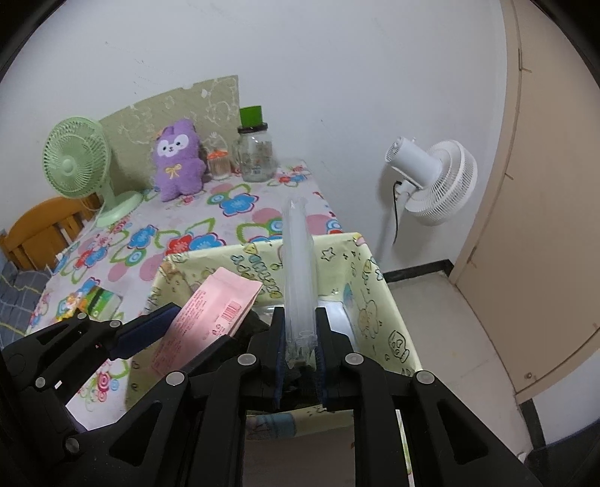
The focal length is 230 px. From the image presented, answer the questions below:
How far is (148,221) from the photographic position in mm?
458

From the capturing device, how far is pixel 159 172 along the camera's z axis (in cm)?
49.2

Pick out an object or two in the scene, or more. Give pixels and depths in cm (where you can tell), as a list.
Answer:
- pale yellow cartoon-print fabric bin (351,262): 22.7 cm
- long clear plastic sleeve (298,277)

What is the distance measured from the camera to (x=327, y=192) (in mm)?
765

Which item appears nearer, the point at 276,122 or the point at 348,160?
the point at 276,122

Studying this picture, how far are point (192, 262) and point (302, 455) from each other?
0.211 metres

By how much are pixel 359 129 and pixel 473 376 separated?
1.192 m

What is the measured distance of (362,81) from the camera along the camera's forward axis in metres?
0.520

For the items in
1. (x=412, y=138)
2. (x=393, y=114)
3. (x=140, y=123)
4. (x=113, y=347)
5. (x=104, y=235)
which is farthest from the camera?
(x=412, y=138)

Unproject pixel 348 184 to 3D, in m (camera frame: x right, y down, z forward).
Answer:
(0.175, -0.250, 0.758)

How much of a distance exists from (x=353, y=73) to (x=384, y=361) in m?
0.711

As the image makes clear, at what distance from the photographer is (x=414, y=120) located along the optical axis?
2.016 ft

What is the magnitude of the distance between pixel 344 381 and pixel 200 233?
0.395 m

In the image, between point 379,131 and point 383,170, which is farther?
point 383,170

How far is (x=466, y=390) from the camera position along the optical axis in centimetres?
72.8

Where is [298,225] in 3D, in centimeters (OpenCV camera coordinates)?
(0.0, -1.9, 13.7)

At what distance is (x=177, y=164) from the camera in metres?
0.488

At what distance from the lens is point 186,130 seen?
19.71 inches
